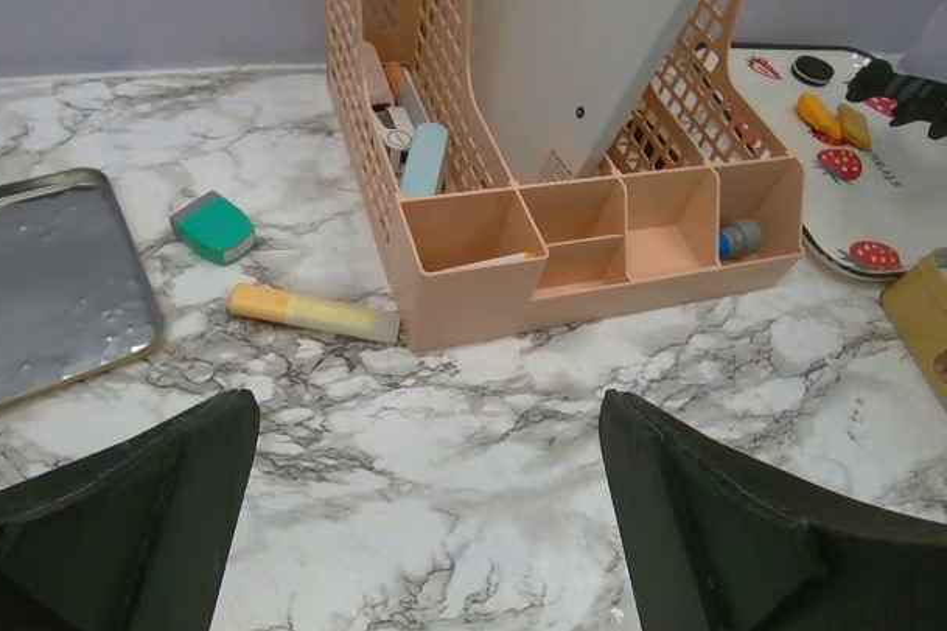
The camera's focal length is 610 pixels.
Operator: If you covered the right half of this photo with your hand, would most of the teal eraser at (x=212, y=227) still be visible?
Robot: yes
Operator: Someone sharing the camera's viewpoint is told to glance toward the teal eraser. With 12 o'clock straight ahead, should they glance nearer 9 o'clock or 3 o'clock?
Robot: 9 o'clock
